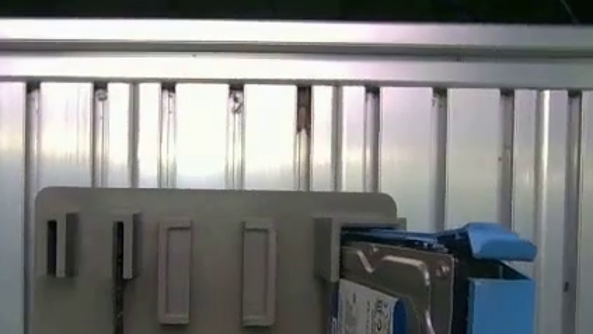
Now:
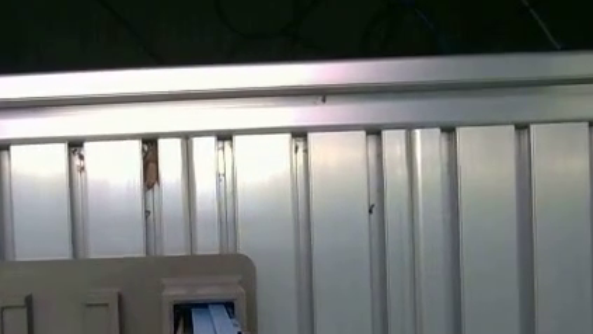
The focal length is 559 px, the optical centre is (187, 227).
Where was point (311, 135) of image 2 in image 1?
[451, 91]
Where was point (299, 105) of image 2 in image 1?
[440, 63]
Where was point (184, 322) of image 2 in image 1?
[351, 241]
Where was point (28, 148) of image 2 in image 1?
[193, 87]
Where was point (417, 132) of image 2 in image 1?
[546, 93]
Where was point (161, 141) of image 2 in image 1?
[315, 87]
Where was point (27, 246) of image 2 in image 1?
[186, 176]
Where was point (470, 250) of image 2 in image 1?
[588, 203]
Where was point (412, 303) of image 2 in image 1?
hidden
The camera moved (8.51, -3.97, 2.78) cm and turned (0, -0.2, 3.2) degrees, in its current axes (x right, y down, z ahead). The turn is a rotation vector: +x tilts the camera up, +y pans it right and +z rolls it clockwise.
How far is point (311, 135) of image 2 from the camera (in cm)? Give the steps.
In image 1: (451, 91)
Lens distortion: small
Corrected for the turn = (451, 91) rotated by (0, 0.2, -3.2) degrees = (445, 76)
Parallax in x = 445 - 311 = 134 px
Pixels from centre = 445 - 187 = 258 px
Depth = (focal length × move right - pixels from centre × move ahead) / parallax = (559 × 8.51 - 258 × 2.78) / 134 = (4757.09 - 717.24) / 134 = 4039.85 / 134 = 30.1 cm
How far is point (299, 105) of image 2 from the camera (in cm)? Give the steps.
In image 1: (440, 63)
Lens distortion: small
Corrected for the turn = (440, 63) rotated by (0, 0.2, -3.2) degrees = (433, 49)
Parallax in x = 433 - 299 = 134 px
Pixels from centre = 433 - 187 = 246 px
Depth = (focal length × move right - pixels from centre × move ahead) / parallax = (559 × 8.51 - 246 × 2.78) / 134 = (4757.09 - 683.88) / 134 = 4073.21 / 134 = 30.4 cm
